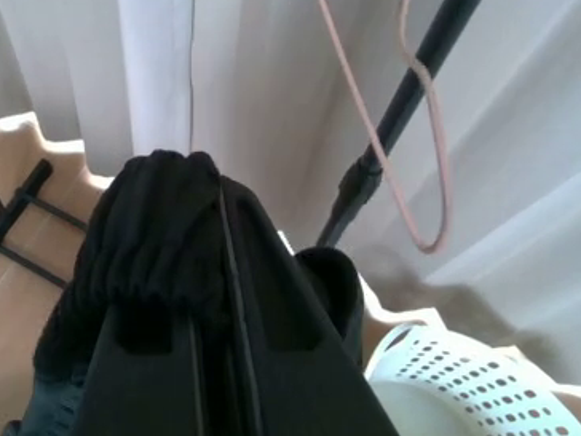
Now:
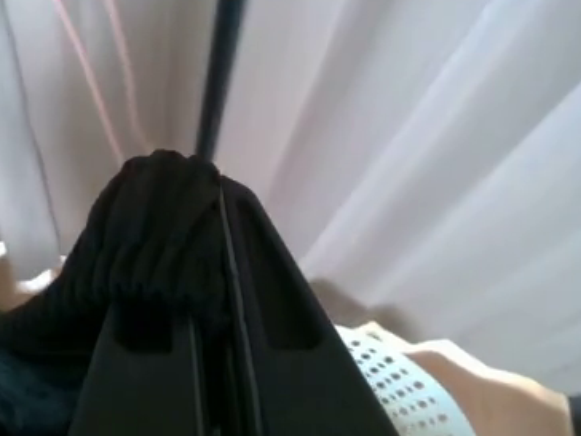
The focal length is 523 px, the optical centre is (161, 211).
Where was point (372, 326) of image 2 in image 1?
[513, 350]
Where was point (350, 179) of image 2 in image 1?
[544, 180]
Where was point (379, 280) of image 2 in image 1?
[535, 303]
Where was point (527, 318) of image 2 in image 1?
out of view
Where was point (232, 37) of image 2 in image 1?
out of view
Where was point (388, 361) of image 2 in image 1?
[528, 394]
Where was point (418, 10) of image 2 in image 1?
out of view
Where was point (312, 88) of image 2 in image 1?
[525, 64]
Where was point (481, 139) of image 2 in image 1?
out of view
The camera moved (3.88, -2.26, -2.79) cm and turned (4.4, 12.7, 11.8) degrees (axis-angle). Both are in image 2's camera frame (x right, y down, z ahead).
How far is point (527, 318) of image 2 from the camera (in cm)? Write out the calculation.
In image 1: out of view, so can't triangulate
Estimated depth ≈ 108.3 cm
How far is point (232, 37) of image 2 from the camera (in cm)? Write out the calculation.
In image 1: out of view, so can't triangulate
Estimated depth ≈ 37.1 cm
